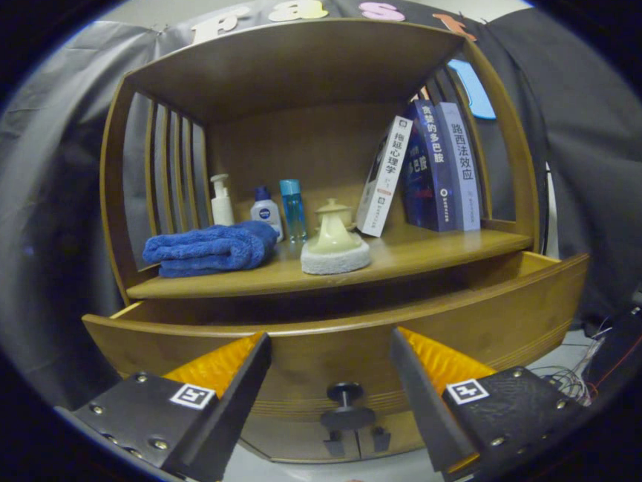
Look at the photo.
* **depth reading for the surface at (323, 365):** 0.15 m
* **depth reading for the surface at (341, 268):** 0.24 m
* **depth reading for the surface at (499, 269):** 0.28 m
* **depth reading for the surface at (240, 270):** 0.31 m
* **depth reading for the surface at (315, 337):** 0.14 m
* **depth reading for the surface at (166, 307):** 0.28 m
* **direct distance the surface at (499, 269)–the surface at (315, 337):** 0.30 m
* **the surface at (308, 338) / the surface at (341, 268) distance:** 0.11 m
